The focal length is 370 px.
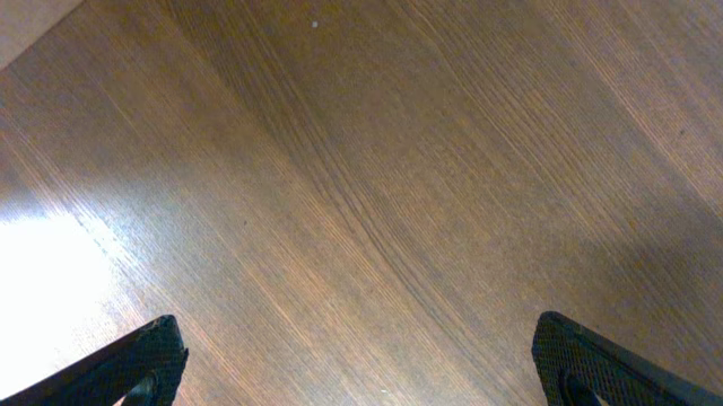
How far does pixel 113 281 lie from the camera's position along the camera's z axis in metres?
0.36

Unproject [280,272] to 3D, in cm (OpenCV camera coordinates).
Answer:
(-7.9, 6.5, 35.2)

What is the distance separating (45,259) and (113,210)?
8.4 cm

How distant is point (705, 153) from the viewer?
342mm

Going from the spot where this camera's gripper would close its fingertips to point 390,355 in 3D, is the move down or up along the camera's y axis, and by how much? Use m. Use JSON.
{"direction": "down", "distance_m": 0.111}

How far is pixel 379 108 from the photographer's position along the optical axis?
0.35 m

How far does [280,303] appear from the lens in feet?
1.15

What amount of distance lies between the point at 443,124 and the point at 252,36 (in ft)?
0.67

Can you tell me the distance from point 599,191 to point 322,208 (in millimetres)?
263

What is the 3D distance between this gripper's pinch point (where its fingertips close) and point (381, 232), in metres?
0.26

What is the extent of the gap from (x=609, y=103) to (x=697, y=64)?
9.0cm

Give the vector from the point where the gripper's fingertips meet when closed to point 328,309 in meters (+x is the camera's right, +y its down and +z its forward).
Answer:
(-0.032, 0.067, 0.255)

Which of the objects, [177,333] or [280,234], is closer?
[177,333]

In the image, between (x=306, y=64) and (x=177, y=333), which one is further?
(x=306, y=64)

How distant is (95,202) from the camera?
35.8cm

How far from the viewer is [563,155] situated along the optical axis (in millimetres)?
346

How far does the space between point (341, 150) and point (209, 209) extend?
14.0 centimetres

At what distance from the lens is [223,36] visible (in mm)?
356

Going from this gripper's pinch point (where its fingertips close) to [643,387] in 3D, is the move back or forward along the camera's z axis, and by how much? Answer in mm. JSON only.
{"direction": "back", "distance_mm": 35}

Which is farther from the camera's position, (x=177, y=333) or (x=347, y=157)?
(x=347, y=157)

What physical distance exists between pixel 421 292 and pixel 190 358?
233 mm

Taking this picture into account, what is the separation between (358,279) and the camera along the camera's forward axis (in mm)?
350

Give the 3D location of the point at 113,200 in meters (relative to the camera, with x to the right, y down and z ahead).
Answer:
(-0.245, -0.004, 0.357)

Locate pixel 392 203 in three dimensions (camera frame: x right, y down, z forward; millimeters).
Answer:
(28, -1, 350)

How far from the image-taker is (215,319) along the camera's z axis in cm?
35.3
